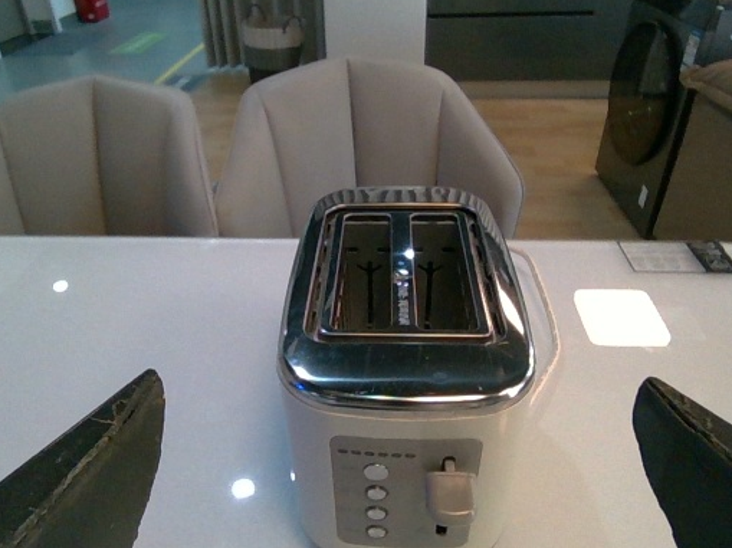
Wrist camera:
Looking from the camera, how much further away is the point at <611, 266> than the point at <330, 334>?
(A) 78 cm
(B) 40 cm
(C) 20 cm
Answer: B
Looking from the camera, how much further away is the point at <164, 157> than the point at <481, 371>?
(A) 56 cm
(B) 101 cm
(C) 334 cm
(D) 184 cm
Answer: A
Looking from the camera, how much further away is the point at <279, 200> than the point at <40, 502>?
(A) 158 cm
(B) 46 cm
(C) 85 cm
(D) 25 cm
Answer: C
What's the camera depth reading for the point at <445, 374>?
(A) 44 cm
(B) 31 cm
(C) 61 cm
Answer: B
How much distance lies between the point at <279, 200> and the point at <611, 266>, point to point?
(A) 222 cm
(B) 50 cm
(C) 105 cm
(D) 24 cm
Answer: B
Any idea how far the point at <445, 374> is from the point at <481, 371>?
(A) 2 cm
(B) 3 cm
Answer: A
